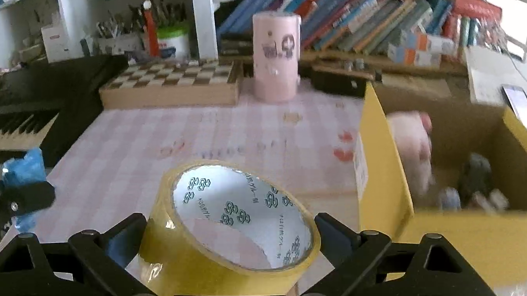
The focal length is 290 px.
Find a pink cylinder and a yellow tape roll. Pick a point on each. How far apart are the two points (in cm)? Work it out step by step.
Pink cylinder: pixel (276, 30), depth ≈ 45.8 cm
Yellow tape roll: pixel (216, 191), depth ≈ 14.4 cm
Gap in the image plane ≈ 23.6 cm
Depth gap = 45.8 - 14.4 = 31.4 cm
Distance = √(gap in the image plane² + depth gap²) = √(23.6² + 31.4²) = 39.3 cm
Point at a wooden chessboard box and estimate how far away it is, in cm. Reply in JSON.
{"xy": [158, 83], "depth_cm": 54.1}
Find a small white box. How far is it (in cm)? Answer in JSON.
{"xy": [54, 35], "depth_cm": 72.9}
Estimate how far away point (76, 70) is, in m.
0.64
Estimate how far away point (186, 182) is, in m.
0.13
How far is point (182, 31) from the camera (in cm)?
69.2
